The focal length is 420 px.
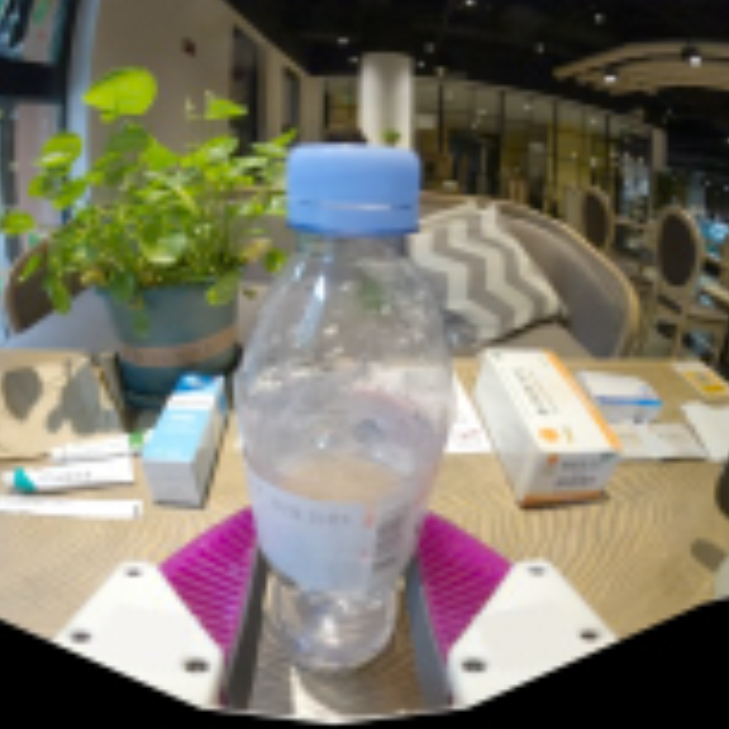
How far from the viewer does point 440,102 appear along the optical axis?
529.3cm

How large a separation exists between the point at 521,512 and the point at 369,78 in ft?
17.274

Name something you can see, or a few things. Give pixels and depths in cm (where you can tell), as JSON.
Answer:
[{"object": "small box", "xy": [183, 435], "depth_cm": 25.7}, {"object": "leafy potted plant", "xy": [135, 221], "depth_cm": 27.2}, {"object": "clear plastic water bottle", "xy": [345, 412]}, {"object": "striped chair", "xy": [516, 269], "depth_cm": 111.4}, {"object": "blue cap", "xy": [354, 188]}, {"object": "wooden table", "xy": [659, 531], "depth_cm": 23.7}]

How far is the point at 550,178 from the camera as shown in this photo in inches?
223.36

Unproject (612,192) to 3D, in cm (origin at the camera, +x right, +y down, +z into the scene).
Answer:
(423.2, -279.6, 562.7)

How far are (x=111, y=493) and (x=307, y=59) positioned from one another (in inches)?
239.27

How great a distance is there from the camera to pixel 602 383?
0.394m

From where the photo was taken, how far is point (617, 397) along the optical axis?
370mm

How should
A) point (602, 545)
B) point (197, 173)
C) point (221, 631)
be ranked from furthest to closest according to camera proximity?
point (197, 173), point (602, 545), point (221, 631)

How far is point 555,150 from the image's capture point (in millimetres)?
5439

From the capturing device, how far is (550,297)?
44.41 inches

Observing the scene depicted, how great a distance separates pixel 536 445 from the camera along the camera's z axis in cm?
26.0

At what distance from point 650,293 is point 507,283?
202.3cm

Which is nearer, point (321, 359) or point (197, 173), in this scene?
point (321, 359)

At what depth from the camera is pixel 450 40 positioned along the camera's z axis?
14.205 feet

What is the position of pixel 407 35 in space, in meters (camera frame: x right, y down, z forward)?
(0.617, -4.029, 3.913)

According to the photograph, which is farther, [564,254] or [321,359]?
[564,254]

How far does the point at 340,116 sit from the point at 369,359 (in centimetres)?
672.4
